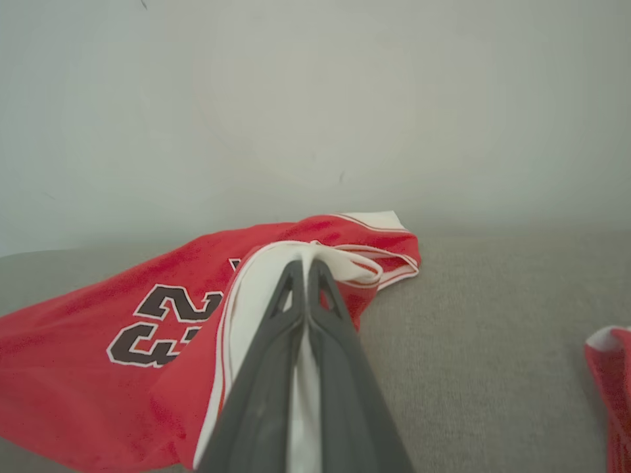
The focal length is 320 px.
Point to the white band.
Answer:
(305,259)

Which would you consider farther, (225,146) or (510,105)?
(225,146)

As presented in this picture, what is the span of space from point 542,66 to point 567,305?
0.770 ft

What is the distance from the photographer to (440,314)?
22.5 centimetres

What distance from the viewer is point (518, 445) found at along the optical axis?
0.526ft

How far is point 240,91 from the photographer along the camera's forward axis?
1.239 ft

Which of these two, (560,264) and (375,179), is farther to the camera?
(375,179)

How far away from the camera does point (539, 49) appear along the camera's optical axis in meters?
0.291

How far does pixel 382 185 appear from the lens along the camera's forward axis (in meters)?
0.433

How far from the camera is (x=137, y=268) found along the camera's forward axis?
30.9cm

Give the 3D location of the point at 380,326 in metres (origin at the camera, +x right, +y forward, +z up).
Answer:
(0.045, 0.228, -0.063)

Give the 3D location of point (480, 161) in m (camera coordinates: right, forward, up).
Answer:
(0.198, 0.383, 0.090)

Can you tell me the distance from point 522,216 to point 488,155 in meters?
0.108

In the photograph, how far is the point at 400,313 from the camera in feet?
0.764

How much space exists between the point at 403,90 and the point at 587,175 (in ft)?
0.779

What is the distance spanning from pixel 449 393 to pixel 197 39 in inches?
16.01

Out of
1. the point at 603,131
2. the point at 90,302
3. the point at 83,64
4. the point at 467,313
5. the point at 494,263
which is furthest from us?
the point at 83,64

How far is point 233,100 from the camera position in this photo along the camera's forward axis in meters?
0.385
